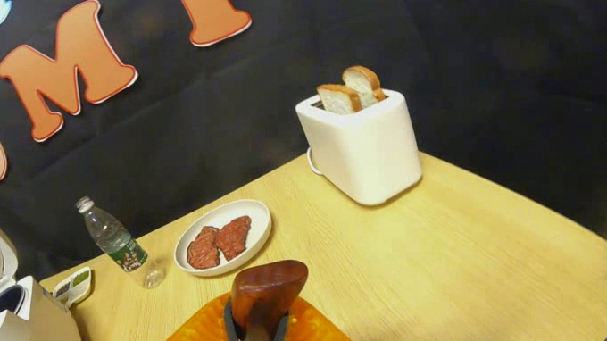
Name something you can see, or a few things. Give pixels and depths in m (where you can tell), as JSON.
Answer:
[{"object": "wooden spoon", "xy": [267, 288], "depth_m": 0.093}, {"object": "white plate", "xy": [253, 212], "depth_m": 0.534}, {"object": "small water bottle", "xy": [115, 244]}, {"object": "white toaster", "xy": [361, 145], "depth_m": 0.373}]

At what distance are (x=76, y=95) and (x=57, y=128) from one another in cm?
11.7

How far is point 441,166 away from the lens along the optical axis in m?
0.451

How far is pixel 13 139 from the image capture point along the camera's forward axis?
477 millimetres

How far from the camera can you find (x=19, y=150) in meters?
0.494

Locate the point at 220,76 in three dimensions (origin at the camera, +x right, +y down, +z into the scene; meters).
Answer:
(-0.191, -0.258, 0.629)

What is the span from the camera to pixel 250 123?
0.698m

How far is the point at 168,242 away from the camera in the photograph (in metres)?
0.573

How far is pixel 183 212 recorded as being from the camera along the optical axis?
734mm

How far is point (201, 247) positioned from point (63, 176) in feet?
1.618

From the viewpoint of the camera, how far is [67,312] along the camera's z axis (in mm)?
334

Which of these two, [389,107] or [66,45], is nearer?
[389,107]

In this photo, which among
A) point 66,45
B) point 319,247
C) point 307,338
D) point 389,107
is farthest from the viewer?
point 66,45

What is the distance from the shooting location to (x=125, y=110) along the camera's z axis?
1.901 feet

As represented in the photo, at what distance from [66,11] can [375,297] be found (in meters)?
0.910

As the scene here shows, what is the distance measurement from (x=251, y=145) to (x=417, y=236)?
1.633 feet

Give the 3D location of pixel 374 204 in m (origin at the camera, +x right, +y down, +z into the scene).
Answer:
(0.110, 0.059, 0.425)

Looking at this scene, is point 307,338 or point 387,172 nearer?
point 307,338
